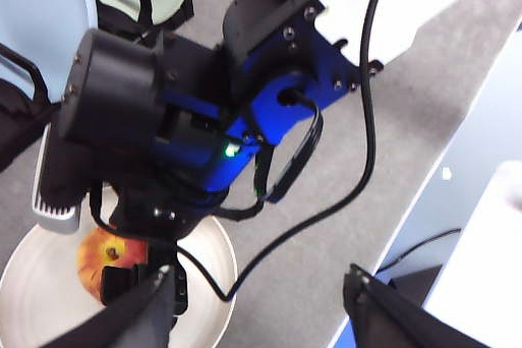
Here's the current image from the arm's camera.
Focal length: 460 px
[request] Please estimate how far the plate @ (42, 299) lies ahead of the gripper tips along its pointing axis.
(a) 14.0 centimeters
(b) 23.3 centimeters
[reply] b
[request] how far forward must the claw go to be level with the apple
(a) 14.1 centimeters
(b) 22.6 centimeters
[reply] b
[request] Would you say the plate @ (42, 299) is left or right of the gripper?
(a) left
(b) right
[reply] a
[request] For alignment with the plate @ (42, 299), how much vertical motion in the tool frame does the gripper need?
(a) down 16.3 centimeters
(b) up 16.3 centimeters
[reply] a
